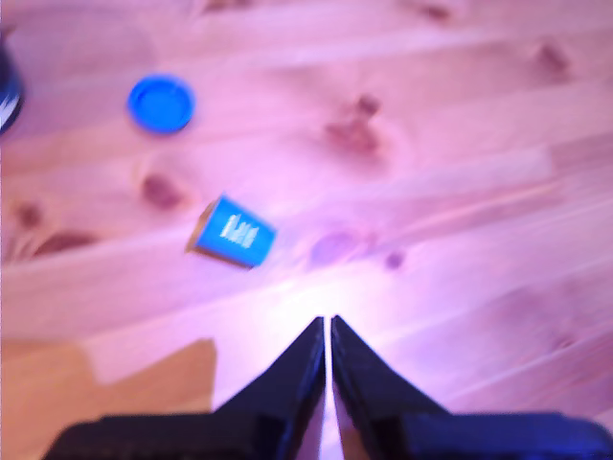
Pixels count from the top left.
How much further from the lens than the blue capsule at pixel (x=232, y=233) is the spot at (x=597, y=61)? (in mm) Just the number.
145
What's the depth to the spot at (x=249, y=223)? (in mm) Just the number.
232
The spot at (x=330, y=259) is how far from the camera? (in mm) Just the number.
268
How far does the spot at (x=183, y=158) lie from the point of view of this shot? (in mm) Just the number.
261
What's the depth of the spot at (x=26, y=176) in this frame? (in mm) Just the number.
237
